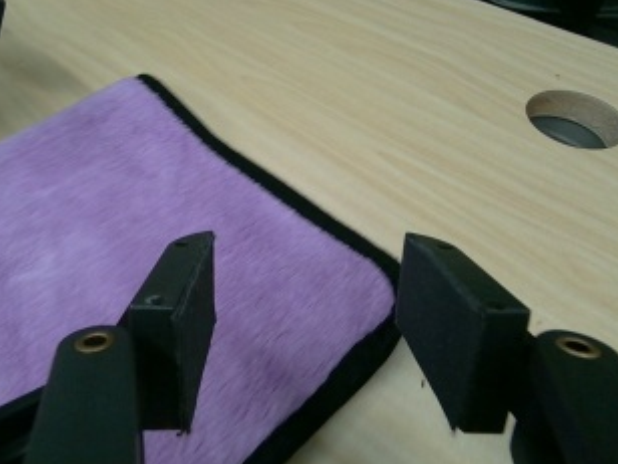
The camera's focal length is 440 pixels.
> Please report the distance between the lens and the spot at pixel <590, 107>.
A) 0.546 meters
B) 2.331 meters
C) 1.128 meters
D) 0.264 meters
D)
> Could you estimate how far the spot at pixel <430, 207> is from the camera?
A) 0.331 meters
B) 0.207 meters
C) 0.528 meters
B)
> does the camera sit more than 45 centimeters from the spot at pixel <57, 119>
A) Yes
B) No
B)
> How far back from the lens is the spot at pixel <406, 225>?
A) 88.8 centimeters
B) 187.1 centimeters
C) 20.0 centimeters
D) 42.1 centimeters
C)
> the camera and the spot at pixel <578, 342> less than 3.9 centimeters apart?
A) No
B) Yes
A)
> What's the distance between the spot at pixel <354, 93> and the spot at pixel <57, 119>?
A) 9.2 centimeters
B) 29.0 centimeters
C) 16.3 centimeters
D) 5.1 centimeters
C)
